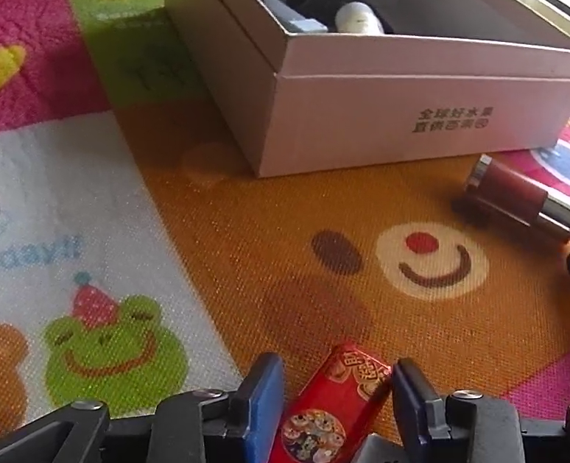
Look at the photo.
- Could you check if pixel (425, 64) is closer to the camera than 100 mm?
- no
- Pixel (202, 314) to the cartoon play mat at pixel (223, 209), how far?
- approximately 52 mm
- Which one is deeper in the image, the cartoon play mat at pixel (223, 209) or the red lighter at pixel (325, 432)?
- the cartoon play mat
